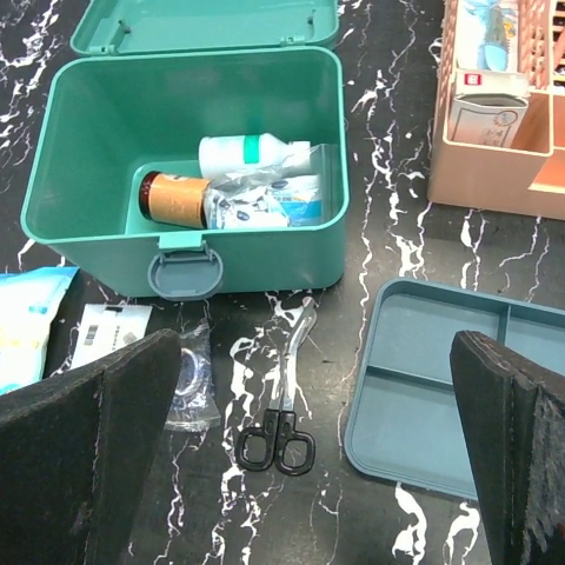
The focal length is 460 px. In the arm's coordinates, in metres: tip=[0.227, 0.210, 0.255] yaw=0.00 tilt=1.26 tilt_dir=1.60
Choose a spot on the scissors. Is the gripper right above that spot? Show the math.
Scissors: pixel (277, 430)
Spot straight below the gripper: (345, 417)
Gap right in the picture ≈ -0.054 m
Gap up in the picture ≈ -0.010 m
Picture right, in the arm's axes = (cos(yaw), sin(yaw)) = (cos(0.00), sin(0.00)) = (1.000, 0.000)
Picture up, in the arm's axes = (-sin(yaw), cos(yaw)) = (0.000, 1.000)
Move = gap right × picture right + gap up × picture up = -0.054 × (1.000, 0.000) + (-0.010) × (0.000, 1.000) = (-0.054, -0.010) m
Target = tip + move = (0.227, 0.210) + (-0.054, -0.010) = (0.173, 0.200) m
Distance to move = √((-0.054)² + (-0.010)²) = 0.055 m
Lined up (within 0.02 m)? 0.055 ≥ 0.02, so no
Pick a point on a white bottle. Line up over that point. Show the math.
White bottle: pixel (233, 153)
Spot straight below the gripper: (345, 417)
Gap right in the picture ≈ -0.094 m
Gap up in the picture ≈ 0.222 m
Picture right, in the arm's axes = (cos(yaw), sin(yaw)) = (cos(0.00), sin(0.00)) = (1.000, 0.000)
Picture up, in the arm's axes = (-sin(yaw), cos(yaw)) = (0.000, 1.000)
Move = gap right × picture right + gap up × picture up = -0.094 × (1.000, 0.000) + 0.222 × (0.000, 1.000) = (-0.094, 0.222) m
Target = tip + move = (0.227, 0.210) + (-0.094, 0.222) = (0.133, 0.432) m
Distance to move = √((-0.094)² + 0.222²) = 0.241 m
Lined up to begin with (within 0.02 m)? 0.241 ≥ 0.02, so no
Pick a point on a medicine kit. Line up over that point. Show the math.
Medicine kit: pixel (167, 77)
Spot straight below the gripper: (345, 417)
Gap right in the picture ≈ -0.134 m
Gap up in the picture ≈ 0.251 m
Picture right, in the arm's axes = (cos(yaw), sin(yaw)) = (cos(0.00), sin(0.00)) = (1.000, 0.000)
Picture up, in the arm's axes = (-sin(yaw), cos(yaw)) = (0.000, 1.000)
Move = gap right × picture right + gap up × picture up = -0.134 × (1.000, 0.000) + 0.251 × (0.000, 1.000) = (-0.134, 0.251) m
Target = tip + move = (0.227, 0.210) + (-0.134, 0.251) = (0.093, 0.461) m
Distance to move = √((-0.134)² + 0.251²) = 0.285 m
Lined up to begin with (within 0.02 m)? 0.285 ≥ 0.02, so no
